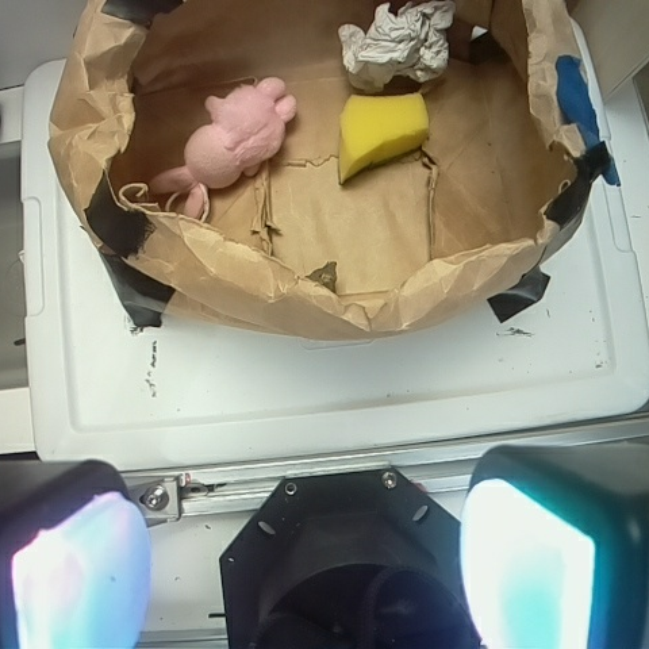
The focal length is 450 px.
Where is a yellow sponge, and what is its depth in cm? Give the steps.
Location: (381, 127)
Opposite edges: (339, 139), (425, 135)
Size in pixels = √((425 − 339)² + (139 − 135)²) = 86 px
Physical size ≈ 5.3 cm
Distance = focal length × physical size / size in pixels = 450 × 5.3 / 86 = 27.7 cm
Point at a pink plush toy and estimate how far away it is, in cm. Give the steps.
Location: (244, 135)
Opposite edges: (173, 193), (283, 84)
Size in pixels = √((283 − 173)² + (193 − 84)²) = 155 px
Physical size ≈ 9.7 cm
Distance = focal length × physical size / size in pixels = 450 × 9.7 / 155 = 28.2 cm
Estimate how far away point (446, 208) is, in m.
0.281
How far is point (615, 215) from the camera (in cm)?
28.8
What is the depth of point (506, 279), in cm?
17.8
